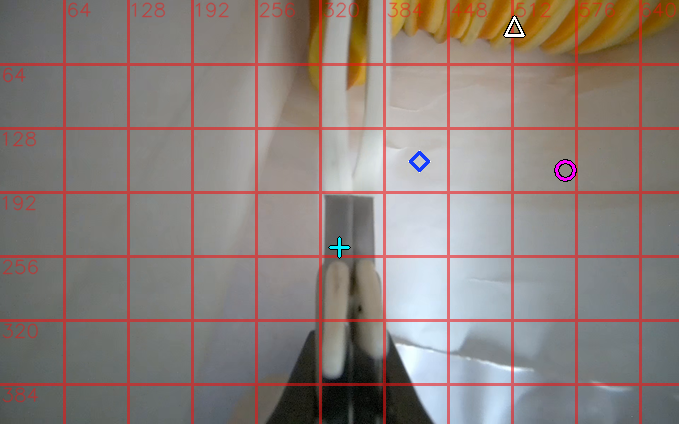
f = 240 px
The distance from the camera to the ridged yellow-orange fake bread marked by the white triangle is 6.2 inches.
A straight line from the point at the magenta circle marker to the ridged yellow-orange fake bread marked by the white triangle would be 3.9 inches long.
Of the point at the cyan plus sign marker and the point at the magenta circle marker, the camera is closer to the point at the cyan plus sign marker.
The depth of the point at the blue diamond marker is 7.3 inches.
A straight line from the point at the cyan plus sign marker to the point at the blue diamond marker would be 5.2 inches long.
